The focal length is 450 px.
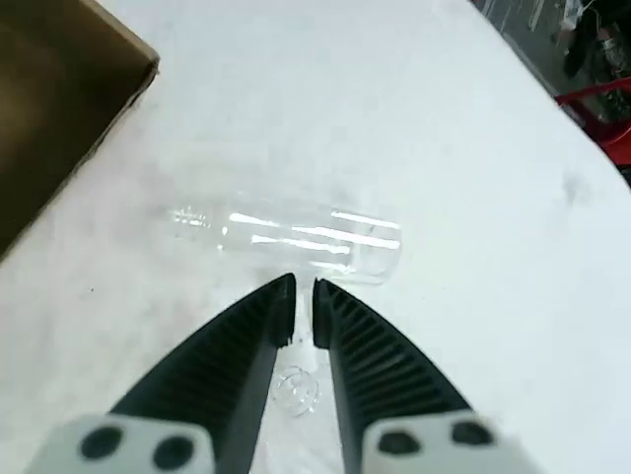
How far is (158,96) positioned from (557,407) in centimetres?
38.8

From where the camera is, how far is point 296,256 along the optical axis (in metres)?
0.266

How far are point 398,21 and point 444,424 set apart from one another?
0.320 meters

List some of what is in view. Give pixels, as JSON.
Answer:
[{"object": "clear bottle", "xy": [315, 238]}]

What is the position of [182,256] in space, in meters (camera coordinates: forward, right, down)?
(0.228, -0.064, 0.013)

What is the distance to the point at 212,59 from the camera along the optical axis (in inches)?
9.77

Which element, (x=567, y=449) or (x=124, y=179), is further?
(x=567, y=449)

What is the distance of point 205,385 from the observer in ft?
0.299

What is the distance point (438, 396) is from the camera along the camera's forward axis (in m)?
0.090

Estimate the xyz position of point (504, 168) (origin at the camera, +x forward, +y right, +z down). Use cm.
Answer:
(37.1, 16.1, -5.2)

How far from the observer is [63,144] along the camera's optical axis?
0.210m

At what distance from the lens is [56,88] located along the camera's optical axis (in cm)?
21.2

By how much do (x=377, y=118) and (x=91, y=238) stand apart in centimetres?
19.4

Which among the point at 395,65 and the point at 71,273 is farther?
the point at 395,65

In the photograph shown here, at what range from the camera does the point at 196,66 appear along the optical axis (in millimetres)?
243

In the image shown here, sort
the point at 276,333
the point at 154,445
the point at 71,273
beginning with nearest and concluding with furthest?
the point at 154,445
the point at 276,333
the point at 71,273

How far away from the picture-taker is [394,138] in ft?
1.017

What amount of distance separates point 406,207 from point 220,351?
8.97 inches
